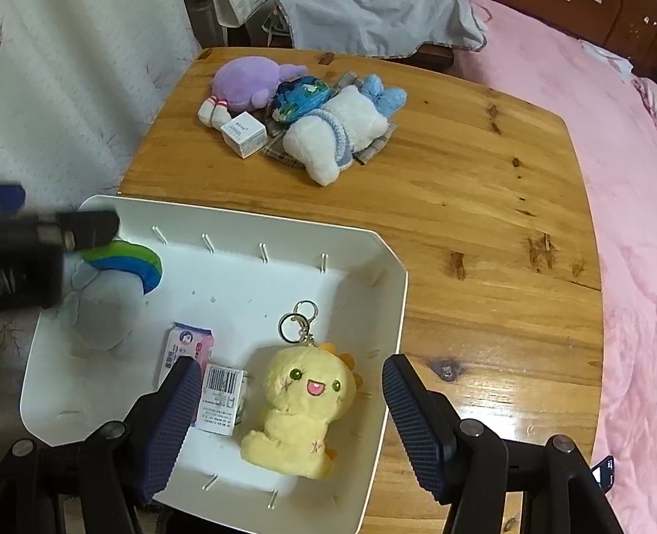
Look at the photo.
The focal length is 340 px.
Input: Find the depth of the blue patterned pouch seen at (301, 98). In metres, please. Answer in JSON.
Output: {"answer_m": 0.350}
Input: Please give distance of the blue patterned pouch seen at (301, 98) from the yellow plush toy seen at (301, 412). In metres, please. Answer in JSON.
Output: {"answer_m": 0.322}
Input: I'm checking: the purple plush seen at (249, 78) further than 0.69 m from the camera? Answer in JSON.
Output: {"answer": false}
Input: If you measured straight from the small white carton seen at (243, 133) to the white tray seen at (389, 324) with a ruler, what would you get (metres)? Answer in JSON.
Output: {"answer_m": 0.267}
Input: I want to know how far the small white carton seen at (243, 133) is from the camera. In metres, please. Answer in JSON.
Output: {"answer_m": 0.362}
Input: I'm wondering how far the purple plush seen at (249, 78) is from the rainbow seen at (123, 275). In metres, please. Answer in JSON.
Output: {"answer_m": 0.276}
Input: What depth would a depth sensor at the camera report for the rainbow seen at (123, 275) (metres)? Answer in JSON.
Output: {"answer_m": 0.260}
